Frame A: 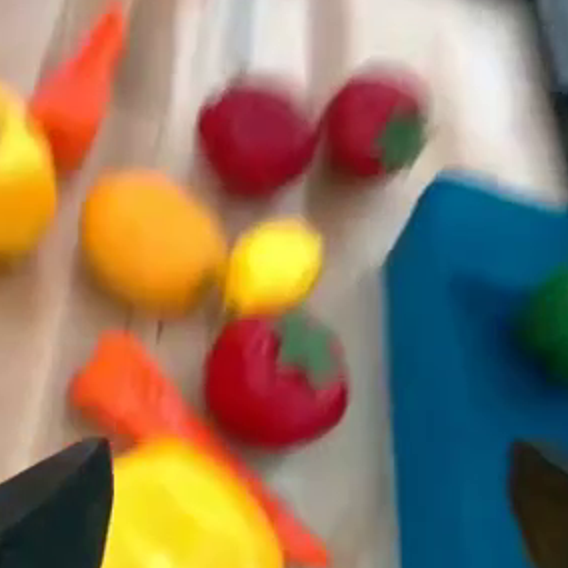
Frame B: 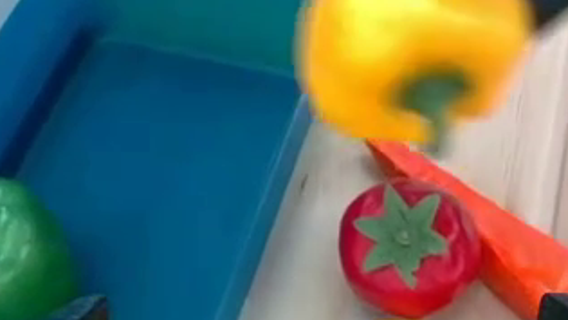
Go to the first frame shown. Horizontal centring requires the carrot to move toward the right.
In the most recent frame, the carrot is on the right.
